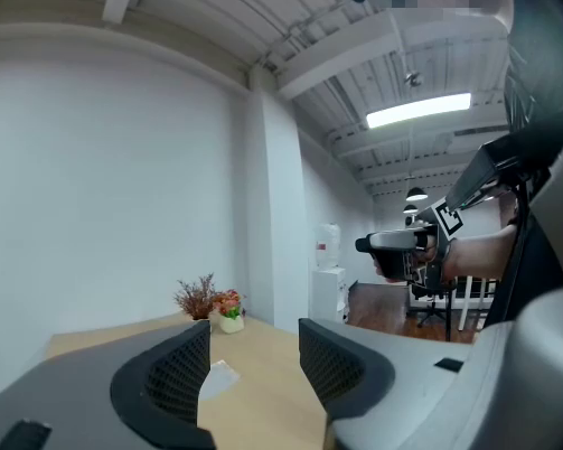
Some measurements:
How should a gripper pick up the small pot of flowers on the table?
Gently by the pot, keeping it upright
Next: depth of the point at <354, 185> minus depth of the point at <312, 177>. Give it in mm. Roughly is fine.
1836
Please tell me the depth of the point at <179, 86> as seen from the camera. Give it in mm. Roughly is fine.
987
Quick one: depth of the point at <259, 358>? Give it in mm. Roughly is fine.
500
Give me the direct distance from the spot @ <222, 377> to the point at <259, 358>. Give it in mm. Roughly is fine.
153
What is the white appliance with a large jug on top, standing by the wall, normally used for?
Dispensing drinking water
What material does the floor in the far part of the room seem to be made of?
Wood
